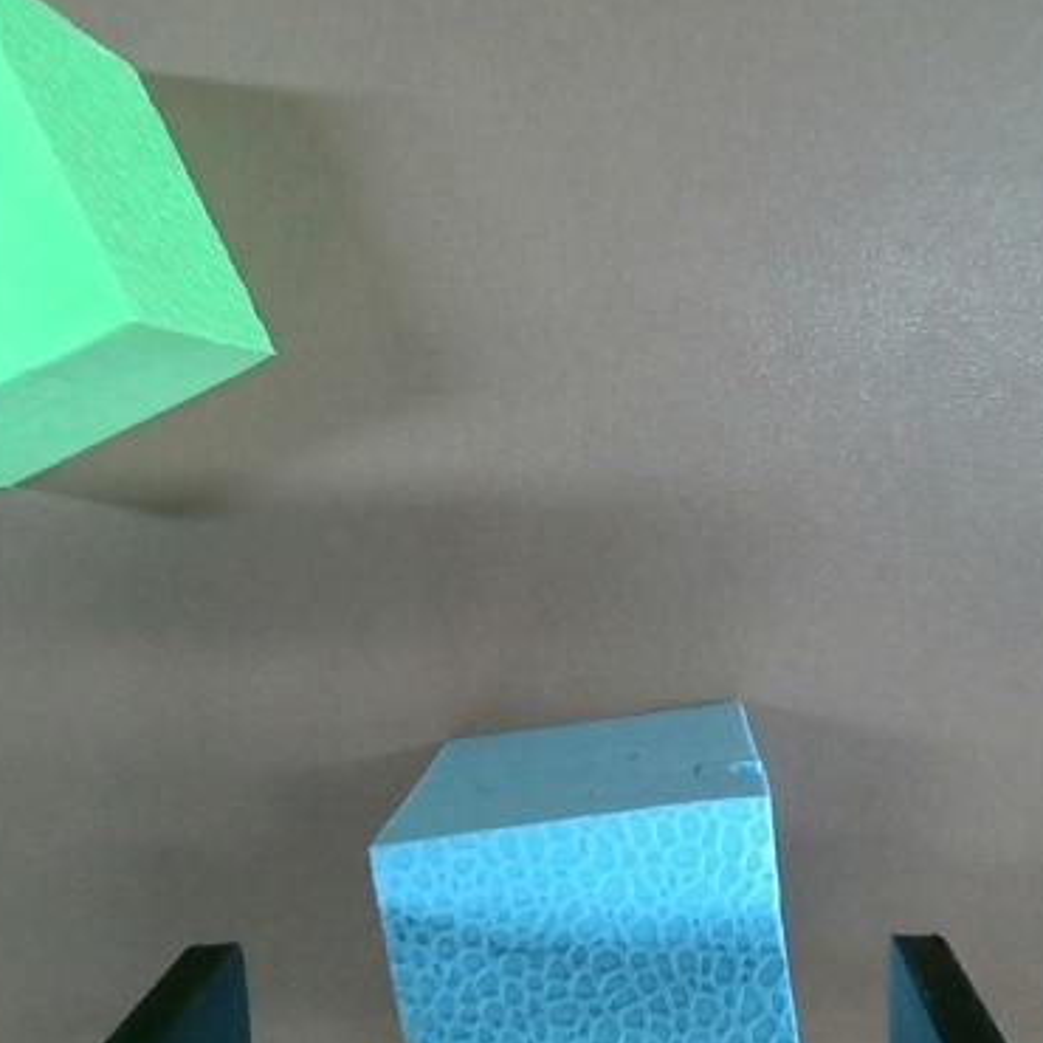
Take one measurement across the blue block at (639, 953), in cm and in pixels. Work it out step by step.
Physical span ~ 5.8 cm
Endpoints: (395, 984), (781, 936)
Span in pixels = sqrt((781 - 395)**2 + (984 - 936)**2) = 389 px
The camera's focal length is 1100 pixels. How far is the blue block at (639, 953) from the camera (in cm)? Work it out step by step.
Depth = focal length * physical span / span in pixels = 1100 * 5.8 / 389 = 16.4 cm
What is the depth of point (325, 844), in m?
0.221
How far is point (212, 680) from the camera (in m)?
0.218
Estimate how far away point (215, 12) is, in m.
0.203
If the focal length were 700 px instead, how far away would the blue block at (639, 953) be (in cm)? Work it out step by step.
Depth = focal length * physical span / span in pixels = 700 * 5.8 / 389 = 10.4 cm
